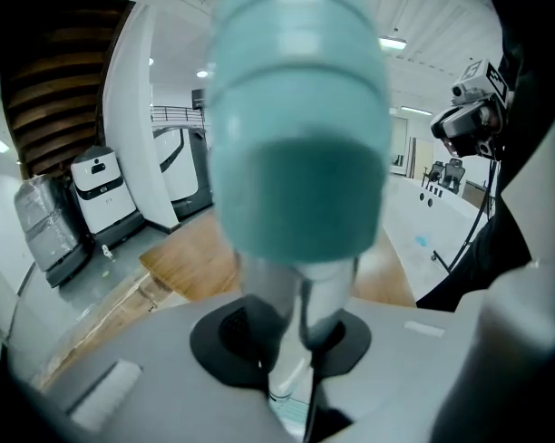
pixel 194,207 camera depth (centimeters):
146.7
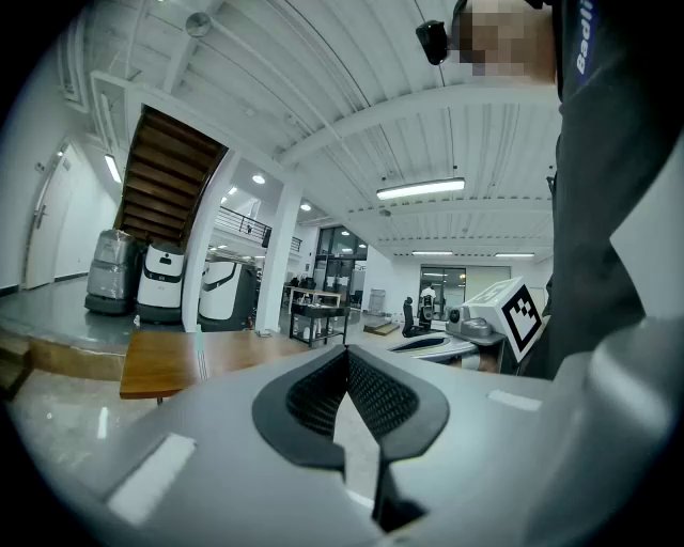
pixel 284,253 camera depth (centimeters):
208.3
